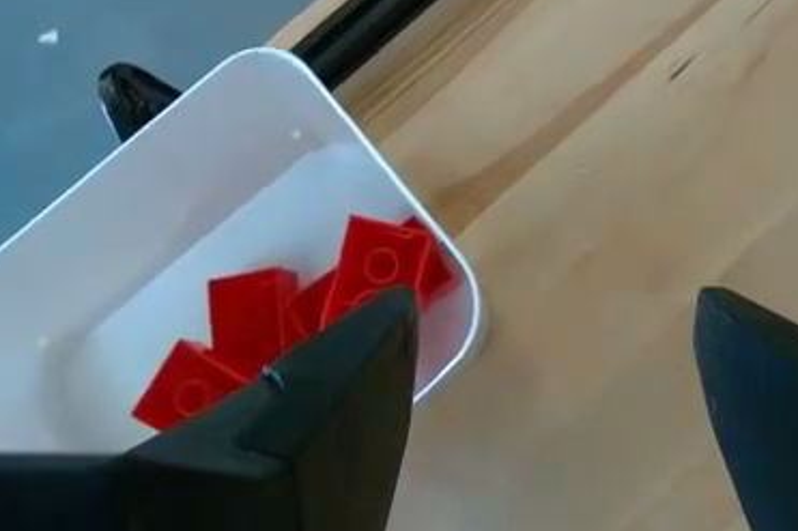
* **lateral and vertical end effector move to the white tray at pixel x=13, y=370:** 21.8 centimetres left / 11.1 centimetres down
* **the red block at pixel x=194, y=379 left-right offset relative to the gripper:** 12.5 centimetres left
* **fingertip approach distance the white tray:** 15.2 centimetres
* **up/down move to align with the red block at pixel x=194, y=379 (tool frame):** 9.4 centimetres down
* **tool tip to the red block at pixel x=194, y=379 along axis:** 12.2 centimetres
